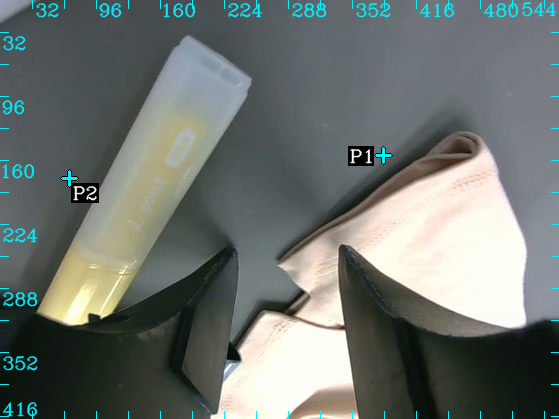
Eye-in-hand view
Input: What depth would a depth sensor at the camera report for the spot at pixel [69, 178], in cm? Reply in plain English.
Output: The camera is separated from the spot at pixel [69, 178] by 11.0 cm.
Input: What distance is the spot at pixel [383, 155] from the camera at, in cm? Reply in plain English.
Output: The spot at pixel [383, 155] lies at roughly 14.2 cm from the camera.
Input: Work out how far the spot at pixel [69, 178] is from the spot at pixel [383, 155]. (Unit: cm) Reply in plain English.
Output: The spot at pixel [383, 155] lies at a distance from the spot at pixel [69, 178] of about 11.6 cm.
